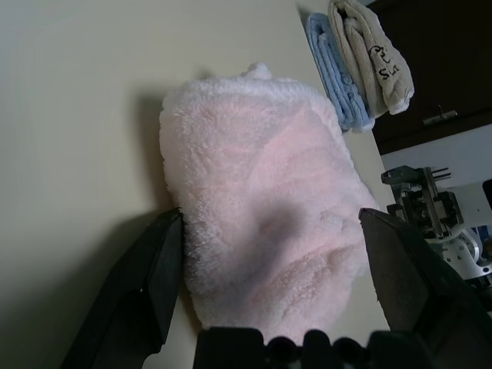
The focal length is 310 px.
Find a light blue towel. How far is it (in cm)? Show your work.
Position in the image: (340, 88)
Endpoints: (308, 17), (361, 131)
Size in the image = √((361 − 308)² + (131 − 17)²) = 126 px
Real size ≈ 15.8 cm
Depth = focal length × real size ÷ size in the image = 310 × 15.8 ÷ 126 = 38.9 cm
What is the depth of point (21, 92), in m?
0.09
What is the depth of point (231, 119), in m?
0.12
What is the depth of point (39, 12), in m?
0.10
